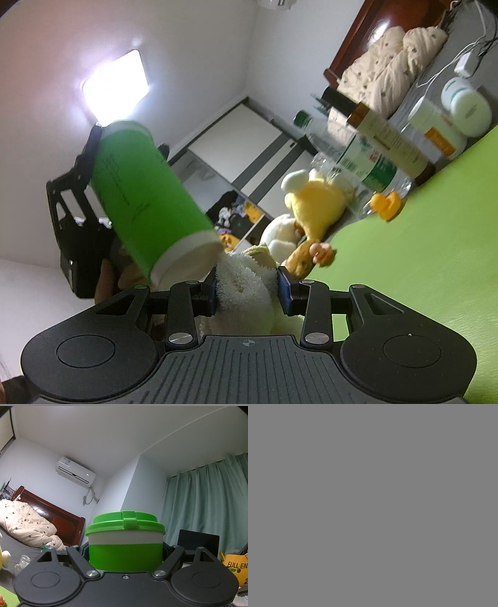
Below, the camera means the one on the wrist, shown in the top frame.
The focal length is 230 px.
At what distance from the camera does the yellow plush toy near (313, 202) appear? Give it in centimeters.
Approximately 55.1 cm.
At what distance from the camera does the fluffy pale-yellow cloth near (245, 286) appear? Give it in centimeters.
Approximately 10.9 cm.
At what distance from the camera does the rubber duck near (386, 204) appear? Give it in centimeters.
Approximately 29.9 cm.
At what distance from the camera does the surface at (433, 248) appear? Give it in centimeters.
Approximately 16.5 cm.
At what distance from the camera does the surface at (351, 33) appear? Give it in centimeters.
Approximately 134.2 cm.
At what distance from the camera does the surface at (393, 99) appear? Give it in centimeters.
Approximately 74.9 cm.
